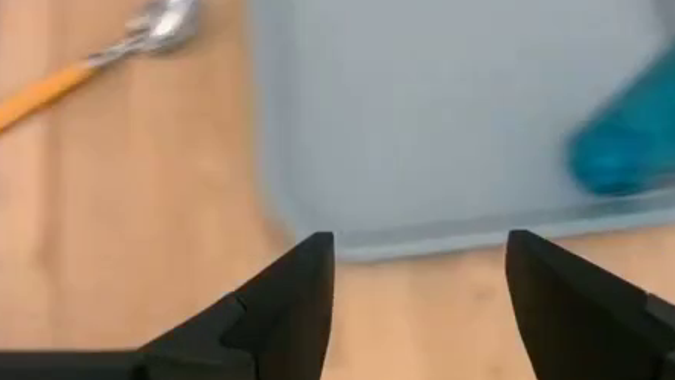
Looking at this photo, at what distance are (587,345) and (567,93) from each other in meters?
0.338

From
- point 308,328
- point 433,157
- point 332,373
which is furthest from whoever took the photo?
point 433,157

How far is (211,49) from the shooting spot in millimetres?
367

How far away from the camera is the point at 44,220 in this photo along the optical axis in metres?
0.341

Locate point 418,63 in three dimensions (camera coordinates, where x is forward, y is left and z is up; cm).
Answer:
(36.8, -6.1, 9.5)

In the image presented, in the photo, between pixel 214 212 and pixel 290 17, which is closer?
pixel 214 212

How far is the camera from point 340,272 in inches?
13.31

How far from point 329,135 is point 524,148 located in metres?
0.144

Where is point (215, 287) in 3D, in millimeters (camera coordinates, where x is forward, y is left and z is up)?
(335, 80, -64)

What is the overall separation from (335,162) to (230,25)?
13.1 cm

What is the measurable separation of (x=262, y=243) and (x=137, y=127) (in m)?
0.121

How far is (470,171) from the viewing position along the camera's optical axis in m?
0.352

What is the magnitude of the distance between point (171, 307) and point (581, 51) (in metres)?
0.353

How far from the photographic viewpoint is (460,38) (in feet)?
1.221

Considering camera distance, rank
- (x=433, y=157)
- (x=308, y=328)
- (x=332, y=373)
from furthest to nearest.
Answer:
(x=433, y=157), (x=332, y=373), (x=308, y=328)

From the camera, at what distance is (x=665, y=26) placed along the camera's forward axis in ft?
1.228

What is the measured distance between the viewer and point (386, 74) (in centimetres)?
36.5

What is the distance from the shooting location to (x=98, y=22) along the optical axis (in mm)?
369

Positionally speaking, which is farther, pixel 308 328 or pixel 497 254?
pixel 497 254

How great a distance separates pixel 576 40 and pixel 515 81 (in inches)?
2.52

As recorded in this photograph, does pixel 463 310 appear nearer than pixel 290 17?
Yes

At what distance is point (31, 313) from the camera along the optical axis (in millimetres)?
330

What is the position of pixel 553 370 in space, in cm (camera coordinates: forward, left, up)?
(8.4, -3.7, -3.1)
